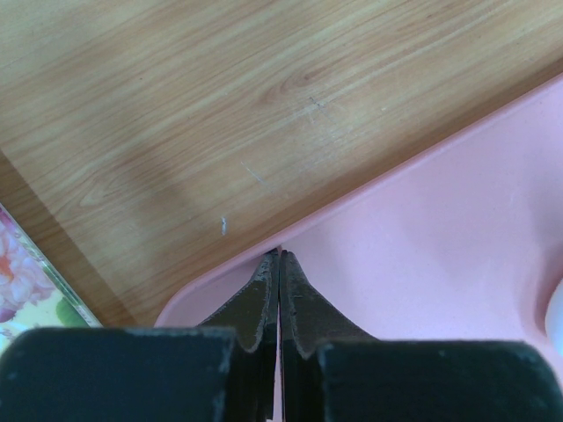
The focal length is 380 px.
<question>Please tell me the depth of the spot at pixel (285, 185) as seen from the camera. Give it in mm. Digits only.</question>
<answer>150</answer>
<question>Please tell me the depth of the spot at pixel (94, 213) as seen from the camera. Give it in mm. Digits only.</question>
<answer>138</answer>
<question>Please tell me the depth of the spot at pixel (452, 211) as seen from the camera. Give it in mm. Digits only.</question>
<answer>166</answer>
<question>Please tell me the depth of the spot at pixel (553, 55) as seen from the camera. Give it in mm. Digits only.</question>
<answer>159</answer>
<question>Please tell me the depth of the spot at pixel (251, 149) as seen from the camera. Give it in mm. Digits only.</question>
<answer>144</answer>
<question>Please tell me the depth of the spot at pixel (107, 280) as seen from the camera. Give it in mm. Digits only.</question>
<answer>145</answer>
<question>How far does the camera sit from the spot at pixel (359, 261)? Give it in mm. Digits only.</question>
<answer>163</answer>
